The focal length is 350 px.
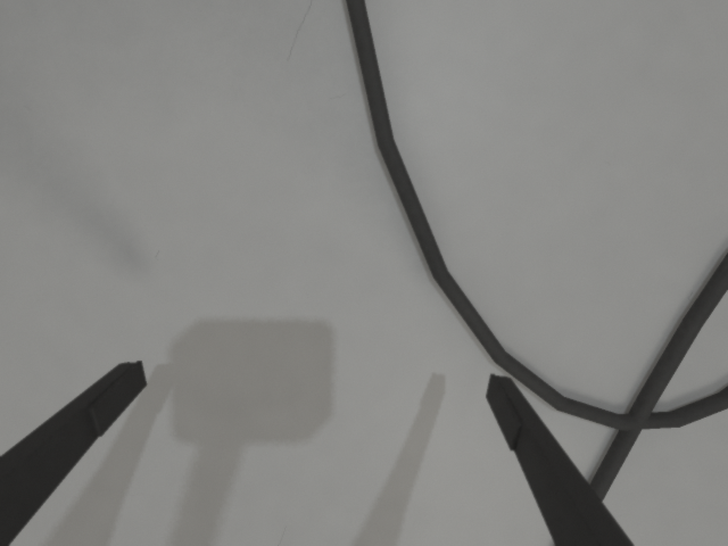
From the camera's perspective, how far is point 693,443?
5.23 inches

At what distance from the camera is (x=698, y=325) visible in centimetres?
12.0

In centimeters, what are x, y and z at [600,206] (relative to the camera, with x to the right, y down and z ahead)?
(8.0, -2.2, 11.8)

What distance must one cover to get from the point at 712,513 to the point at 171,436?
210mm

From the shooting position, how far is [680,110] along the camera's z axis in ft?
0.376

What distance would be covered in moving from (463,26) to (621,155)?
2.62 inches

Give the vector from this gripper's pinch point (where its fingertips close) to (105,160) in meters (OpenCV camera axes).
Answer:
(-0.069, -0.063, 0.019)

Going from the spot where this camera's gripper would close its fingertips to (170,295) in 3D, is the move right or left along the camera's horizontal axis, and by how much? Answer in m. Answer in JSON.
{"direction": "left", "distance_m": 0.053}

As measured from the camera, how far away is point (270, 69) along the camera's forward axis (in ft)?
0.354

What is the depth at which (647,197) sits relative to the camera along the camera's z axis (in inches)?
4.66

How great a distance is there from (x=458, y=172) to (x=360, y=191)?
0.033 m

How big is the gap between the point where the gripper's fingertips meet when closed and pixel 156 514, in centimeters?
9.6

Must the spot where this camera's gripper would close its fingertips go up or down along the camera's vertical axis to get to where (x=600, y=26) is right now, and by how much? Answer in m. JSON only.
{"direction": "up", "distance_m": 0.105}

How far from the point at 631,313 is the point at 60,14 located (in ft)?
0.679

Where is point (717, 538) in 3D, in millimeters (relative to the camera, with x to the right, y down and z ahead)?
(141, 106, 140)

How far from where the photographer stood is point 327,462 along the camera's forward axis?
12.8 cm

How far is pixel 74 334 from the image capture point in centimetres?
11.8

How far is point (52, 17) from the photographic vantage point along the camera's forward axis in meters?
0.103

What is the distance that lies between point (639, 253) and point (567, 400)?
57mm

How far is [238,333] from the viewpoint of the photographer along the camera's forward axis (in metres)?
0.120

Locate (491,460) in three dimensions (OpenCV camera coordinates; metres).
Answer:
(0.048, 0.070, 0.131)

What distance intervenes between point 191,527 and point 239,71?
160 mm
